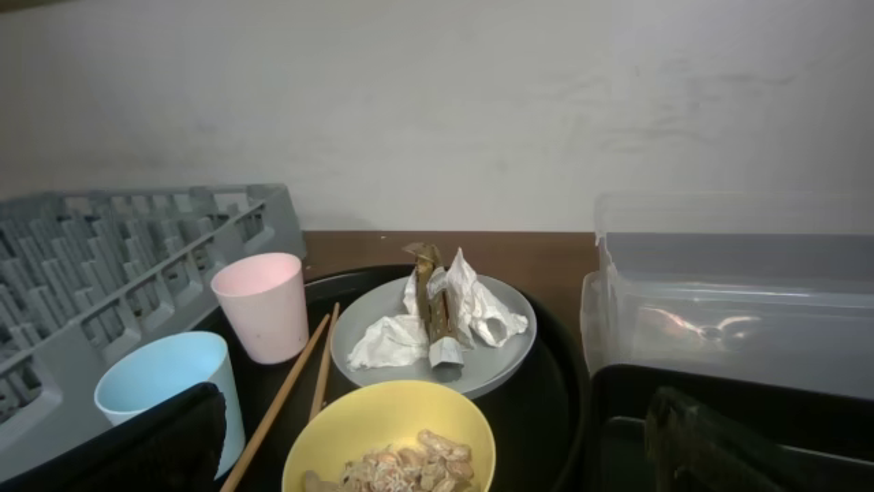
Along the gripper's pointing direction, would the pink cup located at [280, 336] lie beyond a 10 centimeters advance? (yes/no)
=> yes
Estimate how much forward motion is left before the fingertips draw even with the plate located at [493, 362]. Round it.
=> ~23 centimeters
Robot, how far forward along the approach axis is the light blue cup located at [183, 360] from your fingertips? Round it.
=> ~18 centimeters
With respect to the gripper, is the pink cup located at [280, 336] located on the left or on the right?
=> left
How much reach is still needed along the approach axis to get level with the yellow bowl located at [377, 417]? Round it.
=> ~15 centimeters
gripper has to go left to reach the plate located at [493, 362]? (yes/no)
=> no
Which way should I jog the tool to line it up with the yellow bowl located at [377, 417], left or right?
=> left
